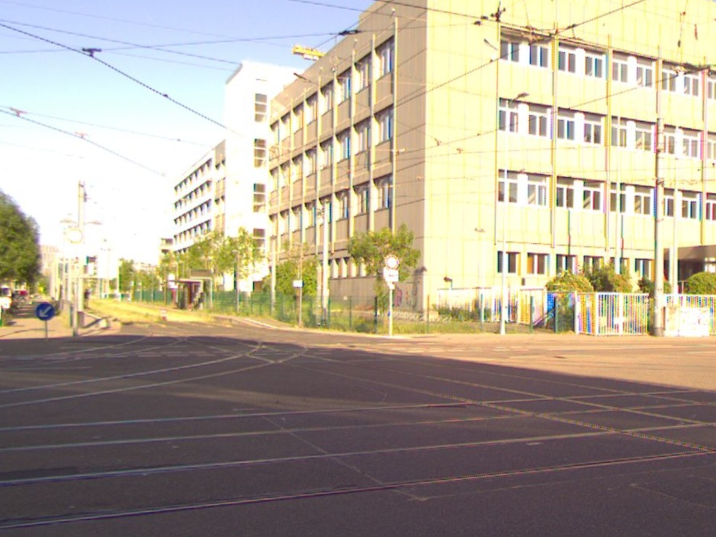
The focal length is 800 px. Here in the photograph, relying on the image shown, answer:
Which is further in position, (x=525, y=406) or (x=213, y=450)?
(x=525, y=406)

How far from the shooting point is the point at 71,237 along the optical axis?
33.1 meters

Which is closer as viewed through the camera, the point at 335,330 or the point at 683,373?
the point at 683,373

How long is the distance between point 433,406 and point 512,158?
4409cm

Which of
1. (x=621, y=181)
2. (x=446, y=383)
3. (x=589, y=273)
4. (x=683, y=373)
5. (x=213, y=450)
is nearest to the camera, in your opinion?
(x=213, y=450)

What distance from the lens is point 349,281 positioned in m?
63.7

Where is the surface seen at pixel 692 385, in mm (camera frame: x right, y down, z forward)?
(6370, 2133, 14477)

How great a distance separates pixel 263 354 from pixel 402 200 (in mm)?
31367

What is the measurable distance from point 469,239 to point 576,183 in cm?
984

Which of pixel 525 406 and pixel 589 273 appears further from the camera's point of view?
pixel 589 273

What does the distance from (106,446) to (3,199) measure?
42.4 metres

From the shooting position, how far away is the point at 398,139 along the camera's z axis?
2169 inches

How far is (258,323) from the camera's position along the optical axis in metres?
48.6

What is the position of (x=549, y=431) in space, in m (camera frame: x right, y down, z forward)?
(2.32, 1.90, 9.47)

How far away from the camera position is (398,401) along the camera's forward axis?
12702 millimetres

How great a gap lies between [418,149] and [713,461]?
45491 millimetres

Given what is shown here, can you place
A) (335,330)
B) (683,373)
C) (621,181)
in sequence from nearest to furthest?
(683,373) < (335,330) < (621,181)

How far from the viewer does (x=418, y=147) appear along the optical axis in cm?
5197

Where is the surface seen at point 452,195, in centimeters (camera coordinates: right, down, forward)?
(622, -460, 5232)

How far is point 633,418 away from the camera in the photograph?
34.2 feet

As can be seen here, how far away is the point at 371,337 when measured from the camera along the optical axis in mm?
34241

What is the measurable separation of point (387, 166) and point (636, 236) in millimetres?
19085

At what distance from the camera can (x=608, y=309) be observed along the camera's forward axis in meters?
41.5
